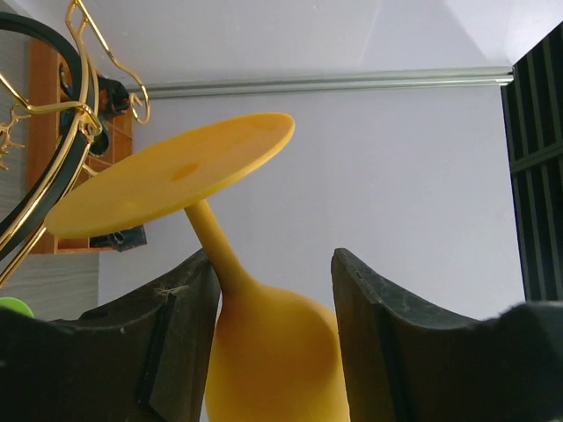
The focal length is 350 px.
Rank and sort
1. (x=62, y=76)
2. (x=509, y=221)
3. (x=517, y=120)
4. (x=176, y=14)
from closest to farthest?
(x=62, y=76) < (x=176, y=14) < (x=509, y=221) < (x=517, y=120)

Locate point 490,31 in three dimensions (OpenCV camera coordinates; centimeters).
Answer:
(40.3, -35.0, 65.8)

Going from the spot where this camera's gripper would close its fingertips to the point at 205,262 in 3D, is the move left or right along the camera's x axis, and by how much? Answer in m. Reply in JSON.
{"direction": "left", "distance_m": 0.024}

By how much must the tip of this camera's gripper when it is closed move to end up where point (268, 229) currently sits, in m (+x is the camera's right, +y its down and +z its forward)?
(-0.027, 0.021, 0.642)

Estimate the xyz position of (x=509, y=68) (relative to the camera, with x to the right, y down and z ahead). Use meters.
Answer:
(0.524, -0.332, 0.783)

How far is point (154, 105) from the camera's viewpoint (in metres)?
0.83

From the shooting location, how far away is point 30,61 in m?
0.55

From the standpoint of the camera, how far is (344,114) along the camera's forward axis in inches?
32.19

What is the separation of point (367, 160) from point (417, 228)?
0.632 ft

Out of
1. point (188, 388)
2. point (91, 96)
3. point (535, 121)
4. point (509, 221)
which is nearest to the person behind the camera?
point (188, 388)

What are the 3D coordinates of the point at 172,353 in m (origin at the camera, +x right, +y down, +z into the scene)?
(-0.024, 0.031, 0.076)

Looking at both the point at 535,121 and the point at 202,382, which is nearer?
the point at 202,382

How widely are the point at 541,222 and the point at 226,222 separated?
2335 millimetres

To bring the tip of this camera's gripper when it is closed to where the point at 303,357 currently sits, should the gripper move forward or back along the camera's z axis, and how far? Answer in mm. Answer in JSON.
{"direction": "back", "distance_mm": 34}

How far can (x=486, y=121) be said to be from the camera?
0.81 m

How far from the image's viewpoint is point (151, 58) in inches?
27.93

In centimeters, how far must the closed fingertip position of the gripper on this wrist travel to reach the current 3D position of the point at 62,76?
58.0

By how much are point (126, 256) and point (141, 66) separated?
0.42 metres

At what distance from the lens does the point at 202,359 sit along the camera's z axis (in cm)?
10.6

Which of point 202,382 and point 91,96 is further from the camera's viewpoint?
point 91,96

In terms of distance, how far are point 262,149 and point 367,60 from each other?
29.58 inches

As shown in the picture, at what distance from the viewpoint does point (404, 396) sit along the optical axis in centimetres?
6.5

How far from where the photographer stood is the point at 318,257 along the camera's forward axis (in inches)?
30.76

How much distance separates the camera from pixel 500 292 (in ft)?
2.50

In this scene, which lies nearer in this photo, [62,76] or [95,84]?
[95,84]

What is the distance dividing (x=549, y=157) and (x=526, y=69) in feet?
2.06

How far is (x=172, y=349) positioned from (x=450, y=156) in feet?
2.79
